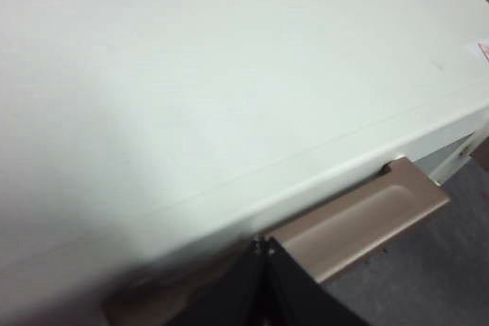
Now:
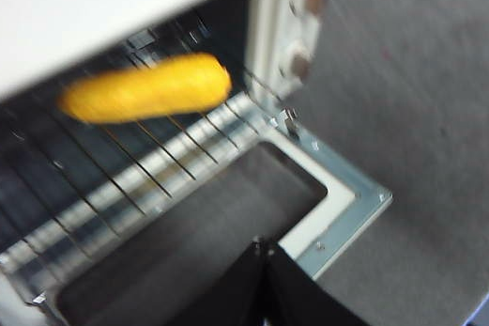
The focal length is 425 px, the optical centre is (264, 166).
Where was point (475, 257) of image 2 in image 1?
out of view
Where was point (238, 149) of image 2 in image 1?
hidden
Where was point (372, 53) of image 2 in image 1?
[470, 192]
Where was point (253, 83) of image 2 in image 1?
hidden
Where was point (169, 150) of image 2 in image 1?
hidden
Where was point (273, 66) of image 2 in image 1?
hidden
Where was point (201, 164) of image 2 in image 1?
hidden
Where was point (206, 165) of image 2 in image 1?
hidden
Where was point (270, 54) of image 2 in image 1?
hidden
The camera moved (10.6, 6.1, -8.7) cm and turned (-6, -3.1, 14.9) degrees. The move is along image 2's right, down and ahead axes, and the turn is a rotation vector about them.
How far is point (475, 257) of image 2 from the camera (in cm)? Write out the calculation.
Match in image 1: out of view, so can't triangulate
Depth ≈ 39.7 cm
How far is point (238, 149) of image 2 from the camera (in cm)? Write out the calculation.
Match in image 1: hidden, so can't triangulate
Depth ≈ 43.6 cm
